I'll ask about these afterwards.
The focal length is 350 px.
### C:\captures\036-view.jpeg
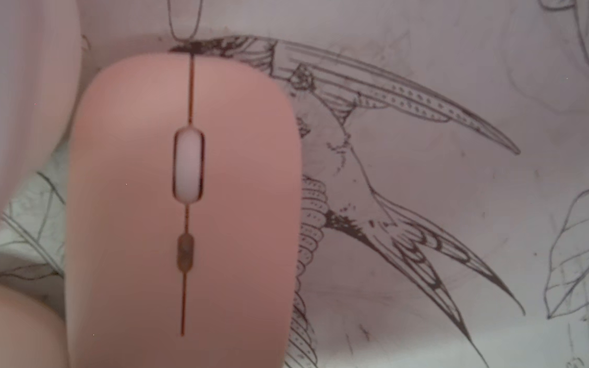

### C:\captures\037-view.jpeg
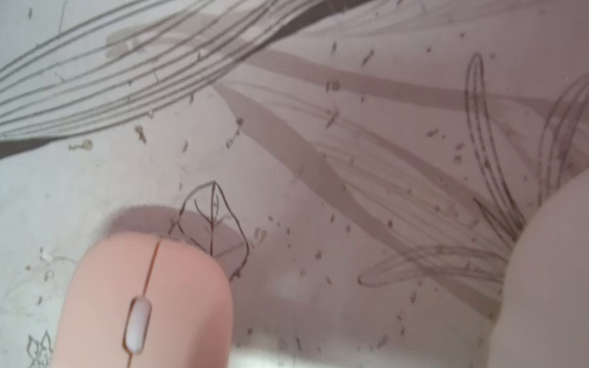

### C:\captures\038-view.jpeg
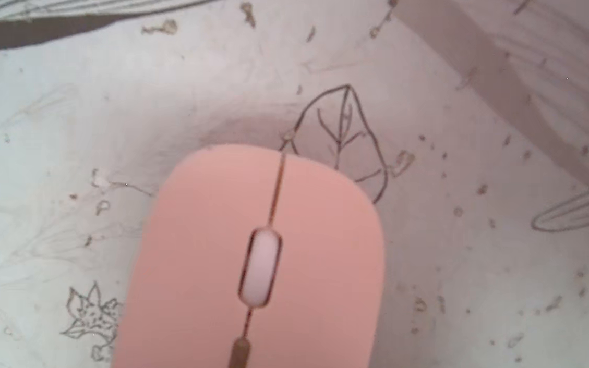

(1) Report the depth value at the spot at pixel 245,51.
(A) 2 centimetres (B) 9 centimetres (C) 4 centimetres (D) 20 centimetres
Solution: B
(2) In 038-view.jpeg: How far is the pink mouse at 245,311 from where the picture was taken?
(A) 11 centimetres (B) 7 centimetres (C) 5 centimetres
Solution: B
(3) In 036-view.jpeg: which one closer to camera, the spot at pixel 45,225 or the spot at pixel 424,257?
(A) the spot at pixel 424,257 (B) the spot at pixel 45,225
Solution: B
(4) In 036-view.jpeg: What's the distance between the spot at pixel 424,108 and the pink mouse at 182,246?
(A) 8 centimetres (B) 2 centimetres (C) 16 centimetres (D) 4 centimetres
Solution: A
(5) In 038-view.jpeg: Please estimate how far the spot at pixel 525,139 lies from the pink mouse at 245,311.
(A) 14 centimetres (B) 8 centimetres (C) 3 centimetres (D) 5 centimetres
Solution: B
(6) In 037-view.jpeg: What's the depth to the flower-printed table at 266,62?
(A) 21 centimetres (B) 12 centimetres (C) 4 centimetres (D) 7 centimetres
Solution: B
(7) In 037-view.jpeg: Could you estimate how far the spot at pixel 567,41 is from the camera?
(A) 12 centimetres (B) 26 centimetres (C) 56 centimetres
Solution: A
